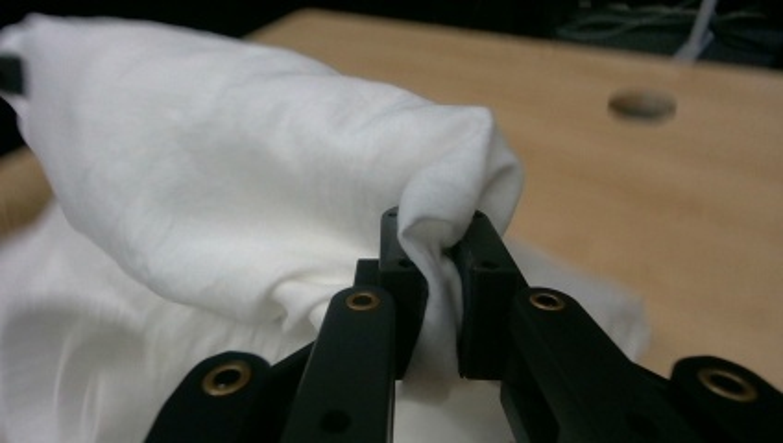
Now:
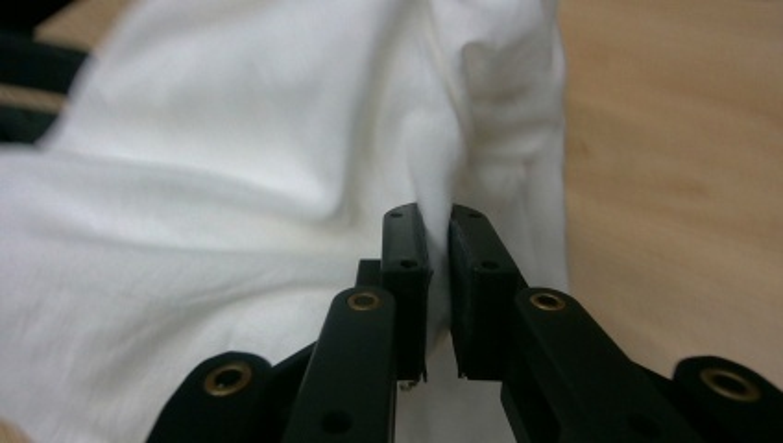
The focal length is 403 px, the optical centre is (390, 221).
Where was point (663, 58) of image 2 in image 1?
[573, 154]
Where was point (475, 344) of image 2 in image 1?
on the gripper
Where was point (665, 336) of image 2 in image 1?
hidden
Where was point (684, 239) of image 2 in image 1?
[573, 270]
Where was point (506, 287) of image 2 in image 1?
on the gripper
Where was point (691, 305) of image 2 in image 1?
hidden
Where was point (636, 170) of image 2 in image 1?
[545, 225]
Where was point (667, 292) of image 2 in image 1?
hidden
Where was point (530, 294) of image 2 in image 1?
on the gripper
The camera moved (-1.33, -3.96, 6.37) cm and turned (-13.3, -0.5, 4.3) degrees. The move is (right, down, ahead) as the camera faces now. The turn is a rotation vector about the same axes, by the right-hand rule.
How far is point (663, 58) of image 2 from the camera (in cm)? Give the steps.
Same point in image 1: (573, 154)
Lens distortion: small
Corrected for the turn = (573, 154) rotated by (13.3, 0.5, -4.3) degrees = (581, 36)
Shift in x = 581 - 663 = -82 px
Pixels from centre = 581 - 390 = 191 px
Depth = (focal length * move right - pixels from centre * move ahead) / shift = (403 * (-1.33) - 191 * 6.37) / (-82) = (-535.99 - 1216.67) / (-82) = -1752.66 / (-82) = 21.4 cm
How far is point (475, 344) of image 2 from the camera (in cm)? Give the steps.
Same point in image 1: it moves with the camera, so can't triangulate
Depth by eye ~ 7.8 cm
